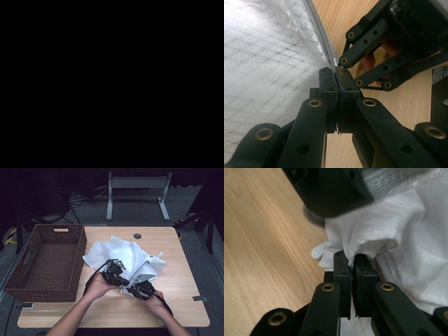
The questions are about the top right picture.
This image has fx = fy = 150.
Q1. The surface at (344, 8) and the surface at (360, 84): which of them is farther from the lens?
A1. The surface at (344, 8)

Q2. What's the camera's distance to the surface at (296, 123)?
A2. 0.061 m

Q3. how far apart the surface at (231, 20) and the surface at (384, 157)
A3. 0.189 m

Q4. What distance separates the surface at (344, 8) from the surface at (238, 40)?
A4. 0.168 m

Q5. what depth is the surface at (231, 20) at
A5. 0.154 m

